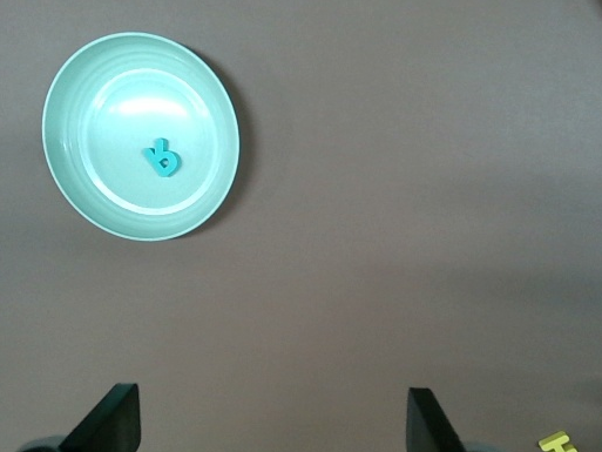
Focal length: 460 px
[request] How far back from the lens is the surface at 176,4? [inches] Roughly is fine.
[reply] 17 inches
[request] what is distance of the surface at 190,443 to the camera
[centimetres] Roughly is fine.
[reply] 54 centimetres
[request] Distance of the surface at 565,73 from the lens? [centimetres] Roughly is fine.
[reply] 43 centimetres
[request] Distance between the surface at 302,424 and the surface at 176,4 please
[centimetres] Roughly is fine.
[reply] 47 centimetres
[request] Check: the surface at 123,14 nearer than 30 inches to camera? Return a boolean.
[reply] True
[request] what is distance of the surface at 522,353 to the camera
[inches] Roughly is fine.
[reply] 19 inches
